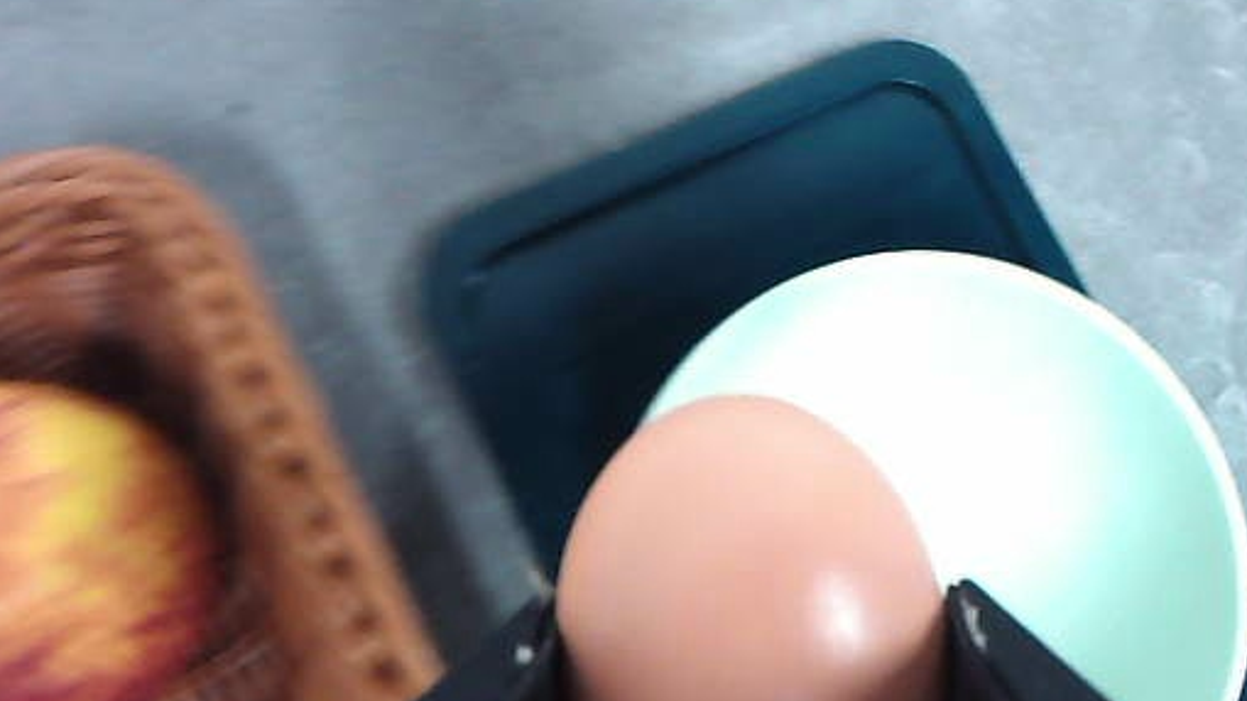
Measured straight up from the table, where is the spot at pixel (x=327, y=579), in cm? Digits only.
6.2
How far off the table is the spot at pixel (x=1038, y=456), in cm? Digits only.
2.2
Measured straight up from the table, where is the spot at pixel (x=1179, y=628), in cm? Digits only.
4.7
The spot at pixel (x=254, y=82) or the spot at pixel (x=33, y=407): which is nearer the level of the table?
spot at pixel (x=254, y=82)
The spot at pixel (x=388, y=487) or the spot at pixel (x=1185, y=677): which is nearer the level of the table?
spot at pixel (x=388, y=487)
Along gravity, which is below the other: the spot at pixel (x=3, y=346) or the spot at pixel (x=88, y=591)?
spot at pixel (x=3, y=346)
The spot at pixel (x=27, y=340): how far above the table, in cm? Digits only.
3.0
